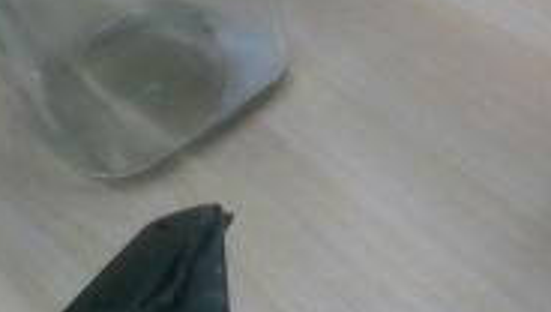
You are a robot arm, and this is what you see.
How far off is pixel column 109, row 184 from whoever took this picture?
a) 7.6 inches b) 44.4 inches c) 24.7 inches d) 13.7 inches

a

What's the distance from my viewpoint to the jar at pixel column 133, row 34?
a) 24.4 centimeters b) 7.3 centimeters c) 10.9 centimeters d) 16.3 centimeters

d

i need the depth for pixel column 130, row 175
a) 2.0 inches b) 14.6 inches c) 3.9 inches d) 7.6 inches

d

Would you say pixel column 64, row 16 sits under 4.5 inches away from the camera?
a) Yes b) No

b

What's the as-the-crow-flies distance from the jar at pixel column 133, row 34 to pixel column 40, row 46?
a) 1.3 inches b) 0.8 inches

b

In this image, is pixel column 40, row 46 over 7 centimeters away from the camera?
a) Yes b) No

a

